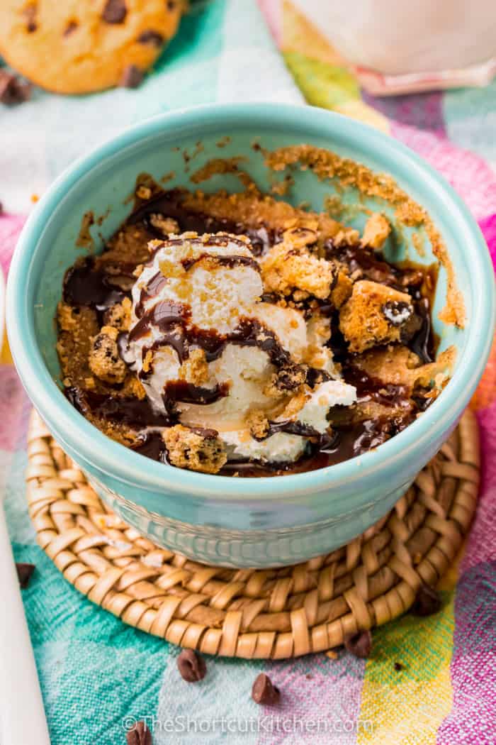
Judging by eye, the golden cookie crumb seen at <297, 271> is 11.3 inches from the camera.
The vanilla ice cream scoop seen at <224, 347> is at a depth of 10.9 inches.
From the lens, the woven rattan coaster seen at <253, 594> is about 11.9 inches away.
Between the woven rattan coaster seen at <253, 594> and the vanilla ice cream scoop seen at <224, 347>, the distance is 2.6 inches.
A string stretched from the golden cookie crumb seen at <297, 271> to the surface at <372, 384> would measure 1.3 inches.
